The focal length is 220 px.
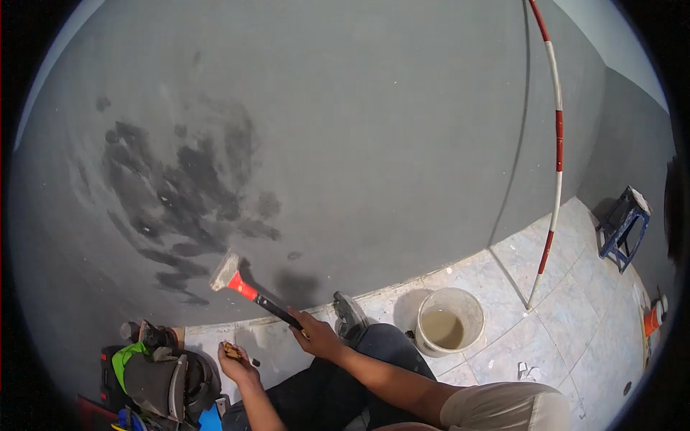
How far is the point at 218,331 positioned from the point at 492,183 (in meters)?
1.184

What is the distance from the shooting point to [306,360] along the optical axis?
0.638 metres

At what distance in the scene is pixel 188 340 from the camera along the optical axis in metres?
0.650

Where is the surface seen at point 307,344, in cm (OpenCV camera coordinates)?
(-8.7, 31.0, 44.4)

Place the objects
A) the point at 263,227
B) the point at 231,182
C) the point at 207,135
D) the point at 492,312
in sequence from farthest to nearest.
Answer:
the point at 492,312
the point at 263,227
the point at 231,182
the point at 207,135

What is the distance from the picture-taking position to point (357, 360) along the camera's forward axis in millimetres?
424

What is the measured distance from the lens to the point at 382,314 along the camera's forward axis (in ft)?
2.408

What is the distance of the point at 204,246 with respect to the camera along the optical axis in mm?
489

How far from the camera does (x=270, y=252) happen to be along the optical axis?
55.4 cm

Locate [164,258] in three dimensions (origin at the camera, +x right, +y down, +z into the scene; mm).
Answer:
(-535, 138, 482)

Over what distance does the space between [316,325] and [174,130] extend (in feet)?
1.669

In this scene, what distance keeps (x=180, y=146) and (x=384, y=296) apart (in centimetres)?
79.8

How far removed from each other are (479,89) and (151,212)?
33.61 inches

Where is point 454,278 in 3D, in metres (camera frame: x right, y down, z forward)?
(0.449, 0.274, 0.800)

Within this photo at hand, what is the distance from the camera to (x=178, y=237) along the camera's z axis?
44.5 centimetres

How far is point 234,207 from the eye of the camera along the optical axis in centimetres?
43.7

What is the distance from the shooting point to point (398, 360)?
430 mm

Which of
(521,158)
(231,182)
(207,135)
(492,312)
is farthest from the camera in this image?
(492,312)

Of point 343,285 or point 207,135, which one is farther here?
point 343,285

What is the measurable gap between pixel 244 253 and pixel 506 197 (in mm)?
926

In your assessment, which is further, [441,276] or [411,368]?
[441,276]

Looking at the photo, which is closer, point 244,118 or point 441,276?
point 244,118

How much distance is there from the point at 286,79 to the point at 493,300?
966 millimetres
